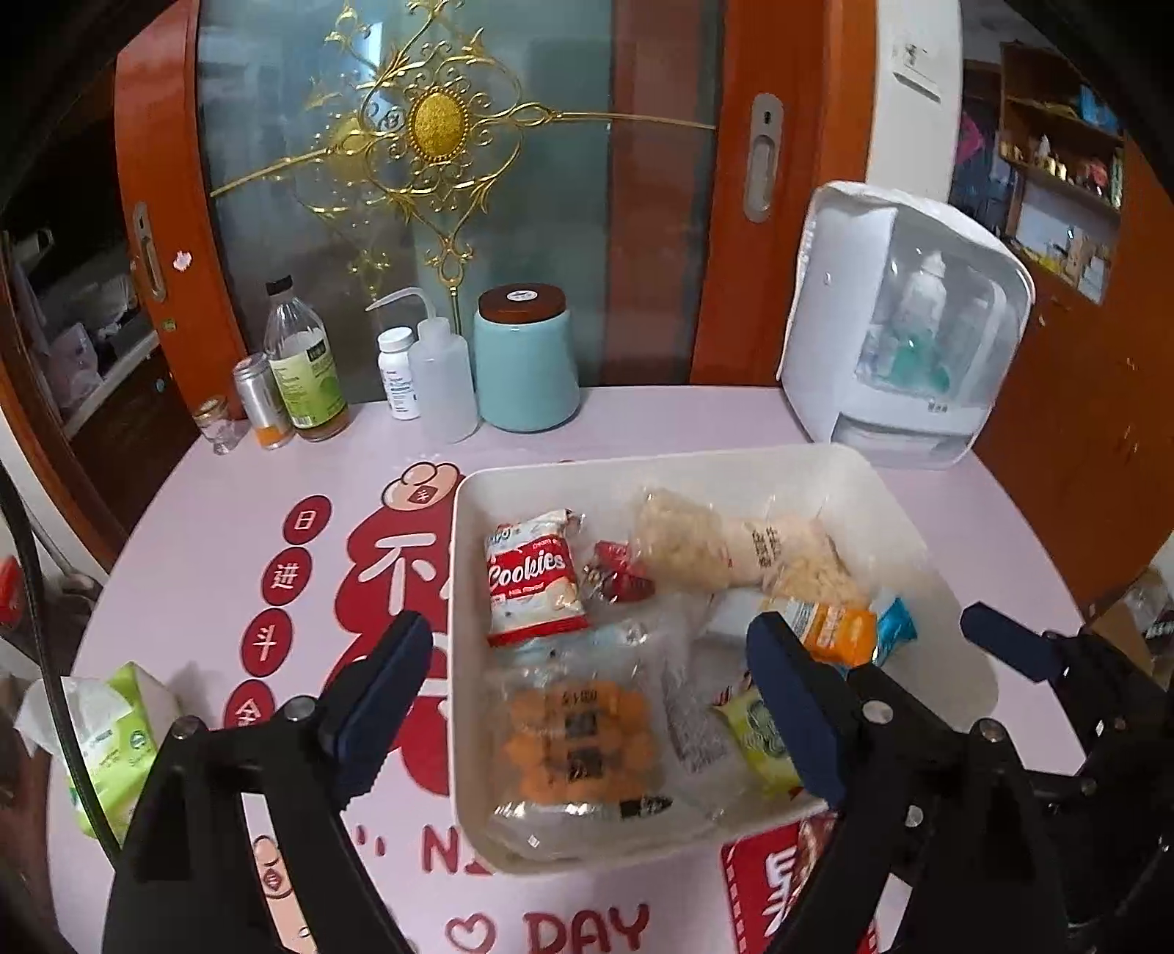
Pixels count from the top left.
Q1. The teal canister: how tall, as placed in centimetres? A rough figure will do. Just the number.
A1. 14

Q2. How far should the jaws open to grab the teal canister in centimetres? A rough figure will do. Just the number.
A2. 10

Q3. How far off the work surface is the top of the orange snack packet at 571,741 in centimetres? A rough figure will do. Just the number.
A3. 8

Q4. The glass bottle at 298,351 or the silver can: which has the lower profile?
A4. silver can

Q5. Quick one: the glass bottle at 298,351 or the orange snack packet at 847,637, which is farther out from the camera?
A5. glass bottle

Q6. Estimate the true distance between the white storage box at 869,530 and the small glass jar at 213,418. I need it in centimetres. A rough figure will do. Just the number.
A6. 72

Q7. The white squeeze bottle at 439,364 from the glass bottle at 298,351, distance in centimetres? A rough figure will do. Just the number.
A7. 17

